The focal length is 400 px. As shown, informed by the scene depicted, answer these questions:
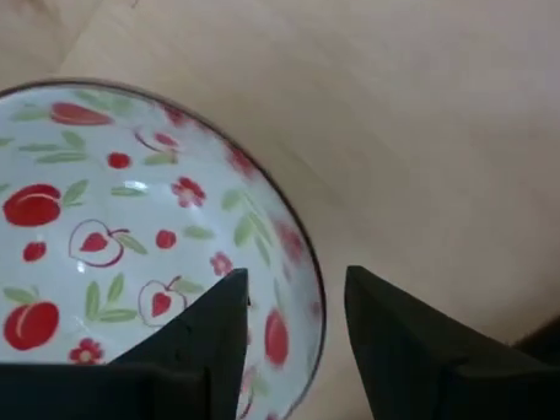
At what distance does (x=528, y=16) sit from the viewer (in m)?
0.126

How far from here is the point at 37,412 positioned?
0.113ft

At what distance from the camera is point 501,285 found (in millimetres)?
155

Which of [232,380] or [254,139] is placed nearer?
[232,380]

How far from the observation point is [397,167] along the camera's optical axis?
0.478 ft

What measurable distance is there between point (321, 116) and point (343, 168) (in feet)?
0.069

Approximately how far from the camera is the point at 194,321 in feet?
0.229

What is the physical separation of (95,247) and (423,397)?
140 mm

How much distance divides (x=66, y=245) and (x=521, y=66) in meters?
0.179

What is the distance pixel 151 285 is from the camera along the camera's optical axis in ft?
0.539

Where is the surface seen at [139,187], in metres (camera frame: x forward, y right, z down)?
(0.153, -0.056, -0.009)

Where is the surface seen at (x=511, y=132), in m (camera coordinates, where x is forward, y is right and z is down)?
(0.137, 0.077, -0.026)

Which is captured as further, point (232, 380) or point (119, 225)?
point (119, 225)

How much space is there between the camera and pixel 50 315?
0.156 m

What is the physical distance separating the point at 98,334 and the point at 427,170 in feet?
0.480

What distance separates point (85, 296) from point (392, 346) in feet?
0.444

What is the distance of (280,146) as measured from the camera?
0.487 ft

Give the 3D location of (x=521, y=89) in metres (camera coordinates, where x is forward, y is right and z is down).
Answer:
(0.133, 0.078, -0.039)

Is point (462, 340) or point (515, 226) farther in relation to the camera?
point (515, 226)

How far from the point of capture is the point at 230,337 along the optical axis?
0.072 metres

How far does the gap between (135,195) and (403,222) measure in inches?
4.12
